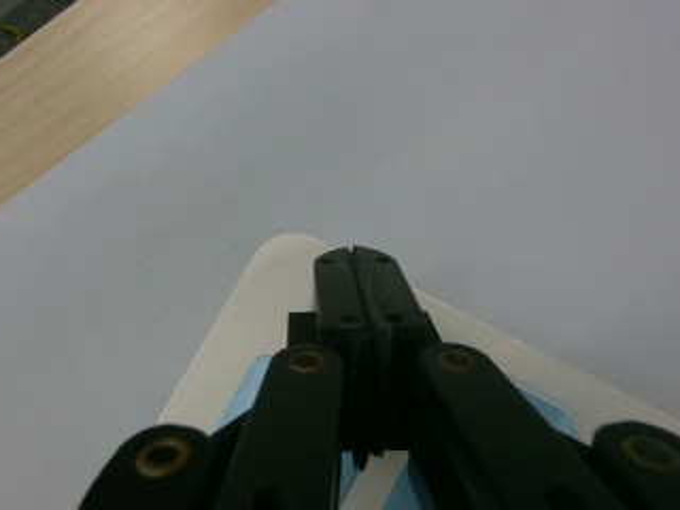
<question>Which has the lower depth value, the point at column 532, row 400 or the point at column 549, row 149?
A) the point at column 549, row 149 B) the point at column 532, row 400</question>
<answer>B) the point at column 532, row 400</answer>
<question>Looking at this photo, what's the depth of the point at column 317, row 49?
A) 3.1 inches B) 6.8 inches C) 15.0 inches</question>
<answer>B) 6.8 inches</answer>
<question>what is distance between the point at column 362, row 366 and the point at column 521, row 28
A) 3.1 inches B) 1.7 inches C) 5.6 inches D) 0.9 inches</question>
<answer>C) 5.6 inches</answer>
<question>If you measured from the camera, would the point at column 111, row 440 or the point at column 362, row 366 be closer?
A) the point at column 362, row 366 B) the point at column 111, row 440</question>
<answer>A) the point at column 362, row 366</answer>
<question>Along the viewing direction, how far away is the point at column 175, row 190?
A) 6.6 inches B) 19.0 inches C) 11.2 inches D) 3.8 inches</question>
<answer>A) 6.6 inches</answer>
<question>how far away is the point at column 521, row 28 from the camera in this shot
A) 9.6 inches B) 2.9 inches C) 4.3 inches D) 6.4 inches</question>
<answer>D) 6.4 inches</answer>
